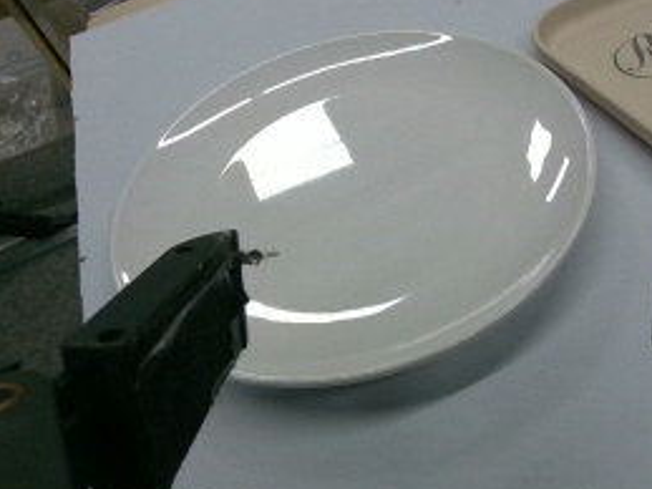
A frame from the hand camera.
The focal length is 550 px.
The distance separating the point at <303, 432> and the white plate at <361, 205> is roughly 92 mm.
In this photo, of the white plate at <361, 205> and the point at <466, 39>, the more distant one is the point at <466, 39>.
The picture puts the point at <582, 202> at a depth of 180 mm.
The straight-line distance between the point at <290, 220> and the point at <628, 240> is 129 mm.
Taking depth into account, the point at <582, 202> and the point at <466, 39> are 124 mm apart.
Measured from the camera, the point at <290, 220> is 226 mm away.
